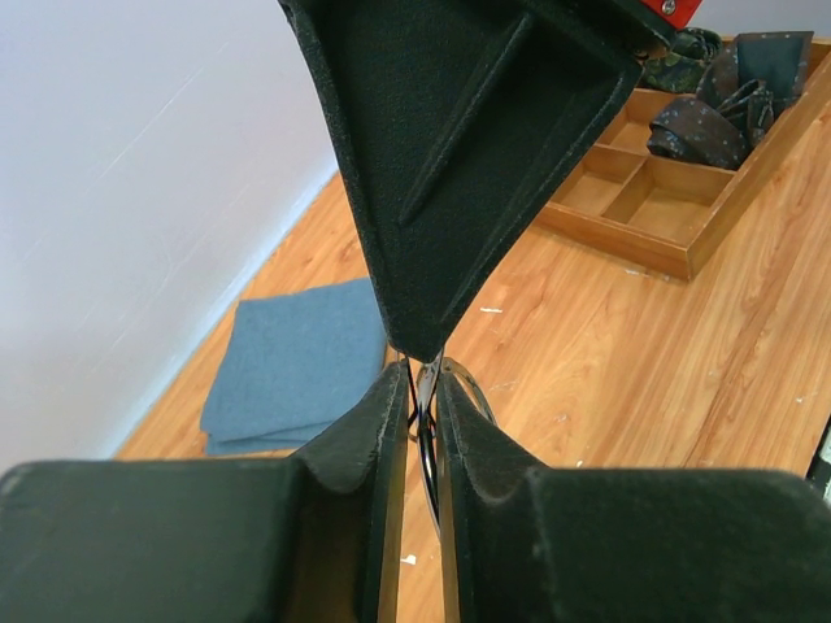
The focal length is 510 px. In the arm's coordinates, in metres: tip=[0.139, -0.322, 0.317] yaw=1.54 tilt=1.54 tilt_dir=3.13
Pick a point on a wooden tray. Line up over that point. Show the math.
Wooden tray: pixel (658, 213)
Going straight down, the gripper lands at: (611, 575)
Error right in the image ≈ 0.112 m
Error up in the image ≈ 0.317 m
Image right, in the arm's axes = (cos(yaw), sin(yaw)) = (cos(1.54), sin(1.54)) = (0.031, 1.000)
Image up, in the arm's axes = (-sin(yaw), cos(yaw)) = (-1.000, 0.031)
Move = error right · image right + error up · image up = 0.112 · (0.031, 1.000) + 0.317 · (-1.000, 0.031) = (-0.314, 0.122) m
Target = tip + move = (0.139, -0.322) + (-0.314, 0.122) = (-0.175, -0.200) m
Length of the move = √((-0.314)² + 0.122²) = 0.337 m
Lined up to begin with (within 0.02 m)? 0.337 ≥ 0.02, so no
